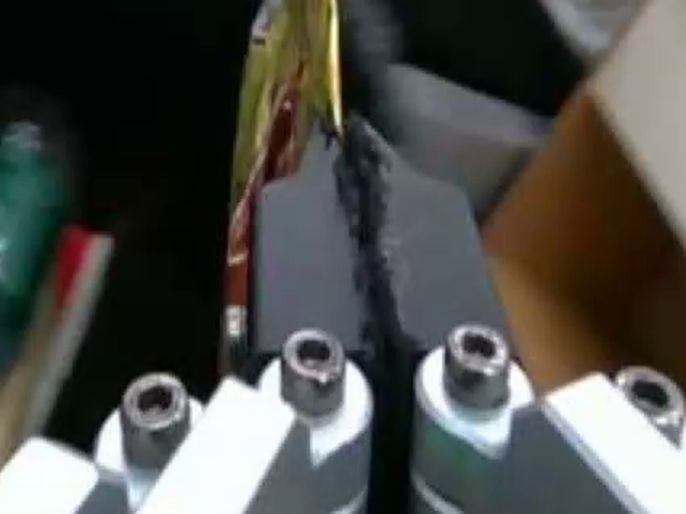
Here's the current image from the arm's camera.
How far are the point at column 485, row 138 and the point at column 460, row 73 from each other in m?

0.065 m

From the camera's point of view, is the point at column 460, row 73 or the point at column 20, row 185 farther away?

The point at column 460, row 73

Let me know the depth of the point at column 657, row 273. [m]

1.104 m

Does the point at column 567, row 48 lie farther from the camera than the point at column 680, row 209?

Yes

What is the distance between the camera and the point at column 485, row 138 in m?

0.922 m

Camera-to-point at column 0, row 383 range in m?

0.315 m

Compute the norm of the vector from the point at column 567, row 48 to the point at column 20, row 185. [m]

0.751 m

